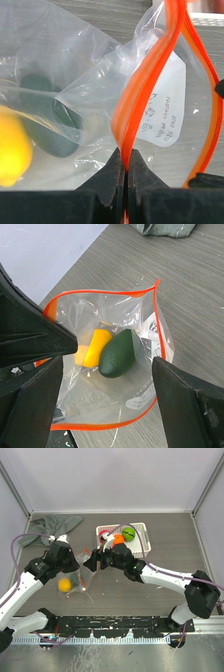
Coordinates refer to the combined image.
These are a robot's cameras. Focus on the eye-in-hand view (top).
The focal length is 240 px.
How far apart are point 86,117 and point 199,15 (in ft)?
0.642

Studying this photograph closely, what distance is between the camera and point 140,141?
1.159 ft

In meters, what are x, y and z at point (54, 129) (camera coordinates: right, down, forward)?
(-0.070, 0.021, 0.295)

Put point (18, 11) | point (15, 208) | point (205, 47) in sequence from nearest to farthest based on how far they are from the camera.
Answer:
point (15, 208)
point (18, 11)
point (205, 47)

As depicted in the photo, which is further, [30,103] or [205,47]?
[205,47]

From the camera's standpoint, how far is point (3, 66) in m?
0.291

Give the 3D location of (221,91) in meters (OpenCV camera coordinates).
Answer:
(0.080, -0.015, 0.167)

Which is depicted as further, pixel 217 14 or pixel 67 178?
pixel 67 178

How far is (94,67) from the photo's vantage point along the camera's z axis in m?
0.313

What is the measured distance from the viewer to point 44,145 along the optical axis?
0.291 meters

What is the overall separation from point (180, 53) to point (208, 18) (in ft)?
0.209

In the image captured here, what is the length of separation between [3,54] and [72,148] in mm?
139

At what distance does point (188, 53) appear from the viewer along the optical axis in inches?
13.99

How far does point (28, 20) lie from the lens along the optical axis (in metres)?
0.292

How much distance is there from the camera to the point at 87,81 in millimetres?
308

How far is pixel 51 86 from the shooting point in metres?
0.308

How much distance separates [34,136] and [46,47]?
0.364ft
